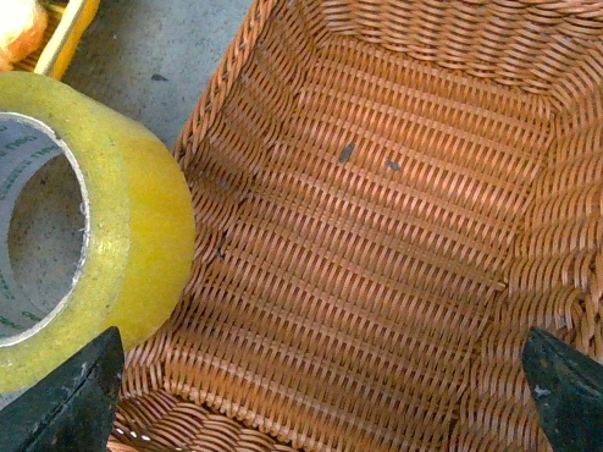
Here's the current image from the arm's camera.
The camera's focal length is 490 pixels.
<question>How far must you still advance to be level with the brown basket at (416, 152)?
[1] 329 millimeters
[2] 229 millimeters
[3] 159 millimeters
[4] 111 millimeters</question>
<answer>[2]</answer>
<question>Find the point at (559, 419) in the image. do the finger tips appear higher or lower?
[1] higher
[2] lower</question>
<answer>[1]</answer>
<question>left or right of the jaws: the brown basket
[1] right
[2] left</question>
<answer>[1]</answer>
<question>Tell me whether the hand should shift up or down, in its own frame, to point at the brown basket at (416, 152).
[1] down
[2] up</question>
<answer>[1]</answer>
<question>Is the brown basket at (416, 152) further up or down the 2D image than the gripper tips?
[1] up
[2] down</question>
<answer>[1]</answer>
